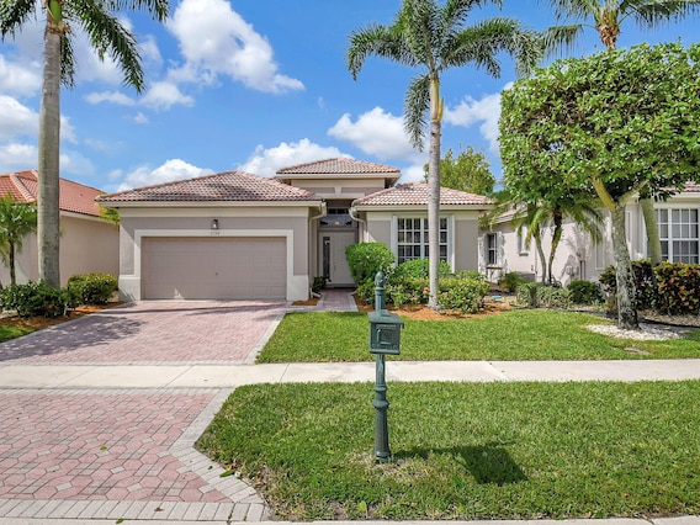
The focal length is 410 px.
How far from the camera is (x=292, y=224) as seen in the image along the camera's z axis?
14.5 m

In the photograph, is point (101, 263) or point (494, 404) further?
point (101, 263)

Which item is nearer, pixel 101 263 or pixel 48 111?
pixel 48 111

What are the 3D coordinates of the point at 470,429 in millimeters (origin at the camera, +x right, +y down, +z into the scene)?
(1240, 1730, 4292)

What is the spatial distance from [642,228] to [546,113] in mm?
7576

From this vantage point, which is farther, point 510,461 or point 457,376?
point 457,376

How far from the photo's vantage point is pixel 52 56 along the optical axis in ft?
37.4

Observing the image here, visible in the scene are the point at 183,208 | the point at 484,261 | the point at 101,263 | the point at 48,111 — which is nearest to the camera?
the point at 48,111

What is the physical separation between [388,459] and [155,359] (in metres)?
5.48

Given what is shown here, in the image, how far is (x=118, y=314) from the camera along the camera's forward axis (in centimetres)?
1178

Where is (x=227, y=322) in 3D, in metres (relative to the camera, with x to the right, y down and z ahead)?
(-3.28, 1.60, 10.81)

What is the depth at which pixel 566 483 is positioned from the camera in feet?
10.8

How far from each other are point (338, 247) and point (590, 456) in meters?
16.0

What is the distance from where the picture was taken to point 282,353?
25.0 ft

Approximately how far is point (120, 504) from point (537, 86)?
397 inches

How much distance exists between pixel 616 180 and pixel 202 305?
1228 centimetres

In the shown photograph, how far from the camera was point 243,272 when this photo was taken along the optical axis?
1472cm

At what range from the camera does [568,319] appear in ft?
34.8

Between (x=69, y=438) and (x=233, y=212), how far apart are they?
10.8 metres

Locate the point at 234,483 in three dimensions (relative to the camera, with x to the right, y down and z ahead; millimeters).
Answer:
(-966, 1849, 3384)

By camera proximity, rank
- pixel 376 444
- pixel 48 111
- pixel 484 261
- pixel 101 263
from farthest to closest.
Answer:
pixel 484 261
pixel 101 263
pixel 48 111
pixel 376 444

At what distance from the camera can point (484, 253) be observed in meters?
23.3

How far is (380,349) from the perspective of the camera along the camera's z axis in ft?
11.1
